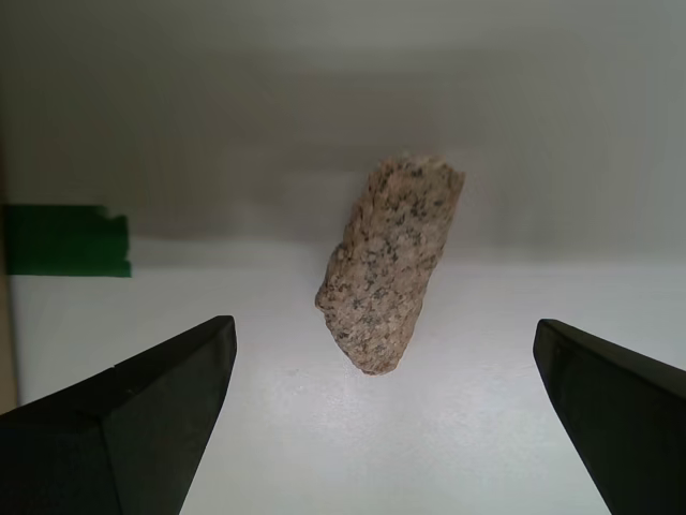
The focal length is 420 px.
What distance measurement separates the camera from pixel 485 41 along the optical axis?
0.399 feet

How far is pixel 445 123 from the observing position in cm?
12.8

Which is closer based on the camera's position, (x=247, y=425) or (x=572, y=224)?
(x=572, y=224)

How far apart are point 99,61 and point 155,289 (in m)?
0.077

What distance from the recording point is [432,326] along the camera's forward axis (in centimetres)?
14.2

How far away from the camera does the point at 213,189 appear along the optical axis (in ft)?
0.451

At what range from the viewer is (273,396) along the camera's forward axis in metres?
0.153

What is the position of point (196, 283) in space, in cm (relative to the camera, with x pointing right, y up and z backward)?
(-5.4, -0.8, -14.5)

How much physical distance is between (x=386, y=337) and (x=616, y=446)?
6.0cm

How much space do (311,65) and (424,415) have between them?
12.4 cm

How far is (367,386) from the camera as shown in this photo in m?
0.149

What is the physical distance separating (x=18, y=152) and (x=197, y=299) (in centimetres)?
7.9

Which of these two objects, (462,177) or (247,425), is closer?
(462,177)

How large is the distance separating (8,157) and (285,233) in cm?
10.1

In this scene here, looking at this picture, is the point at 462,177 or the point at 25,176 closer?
the point at 462,177

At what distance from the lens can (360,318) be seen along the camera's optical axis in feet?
0.367

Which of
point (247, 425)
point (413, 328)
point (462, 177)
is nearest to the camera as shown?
point (462, 177)

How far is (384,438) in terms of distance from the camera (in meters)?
0.153

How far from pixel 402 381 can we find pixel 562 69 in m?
0.112

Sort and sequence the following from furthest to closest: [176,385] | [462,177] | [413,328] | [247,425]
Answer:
[247,425]
[413,328]
[462,177]
[176,385]

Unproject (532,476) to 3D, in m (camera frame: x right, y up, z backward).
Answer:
(0.067, -0.080, -0.151)

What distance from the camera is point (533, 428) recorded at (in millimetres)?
147

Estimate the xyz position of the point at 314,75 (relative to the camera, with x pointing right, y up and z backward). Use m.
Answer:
(-0.011, 0.057, -0.127)
